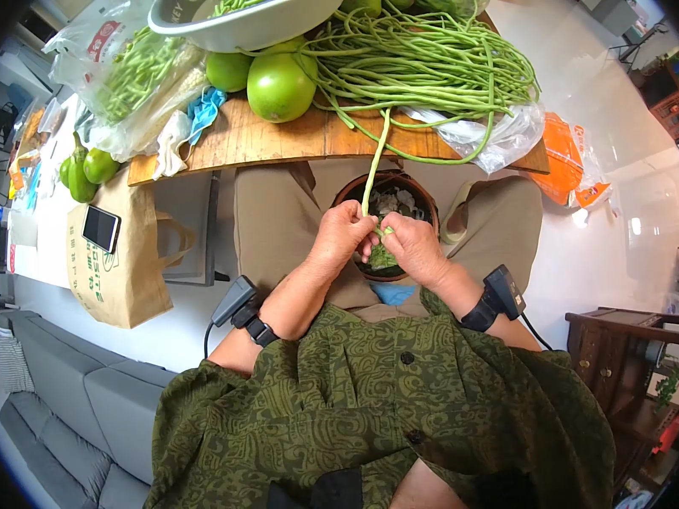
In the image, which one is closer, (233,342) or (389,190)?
(233,342)

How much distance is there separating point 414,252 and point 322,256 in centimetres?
11.5

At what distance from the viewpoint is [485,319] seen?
294 mm

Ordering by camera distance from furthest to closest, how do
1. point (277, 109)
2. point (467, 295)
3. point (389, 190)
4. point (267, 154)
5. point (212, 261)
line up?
1. point (212, 261)
2. point (389, 190)
3. point (267, 154)
4. point (467, 295)
5. point (277, 109)

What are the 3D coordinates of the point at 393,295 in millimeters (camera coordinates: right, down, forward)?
(92, 71, 441)

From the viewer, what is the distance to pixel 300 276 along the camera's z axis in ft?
1.029

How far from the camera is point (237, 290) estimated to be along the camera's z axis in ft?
0.975

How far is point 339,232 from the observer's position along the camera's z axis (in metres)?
0.322

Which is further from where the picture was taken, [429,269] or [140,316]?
[140,316]

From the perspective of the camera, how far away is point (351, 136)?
334 millimetres

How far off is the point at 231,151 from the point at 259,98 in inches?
4.14

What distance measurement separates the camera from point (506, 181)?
1.307 ft

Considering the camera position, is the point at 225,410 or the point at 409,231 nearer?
the point at 225,410

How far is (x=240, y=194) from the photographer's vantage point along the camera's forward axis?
1.224 feet

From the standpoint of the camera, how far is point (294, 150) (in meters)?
0.337

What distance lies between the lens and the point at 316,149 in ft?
1.100

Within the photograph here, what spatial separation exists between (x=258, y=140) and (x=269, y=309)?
9.27 inches

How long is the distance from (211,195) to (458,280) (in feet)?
2.369

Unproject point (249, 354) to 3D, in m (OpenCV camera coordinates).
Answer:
(-0.107, 0.120, 0.282)

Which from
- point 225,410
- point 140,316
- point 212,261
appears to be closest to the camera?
point 225,410

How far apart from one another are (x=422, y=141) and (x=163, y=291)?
54.8 cm

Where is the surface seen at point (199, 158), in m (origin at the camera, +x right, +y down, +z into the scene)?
(-0.218, -0.148, 0.342)

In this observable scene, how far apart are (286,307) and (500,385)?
0.246m
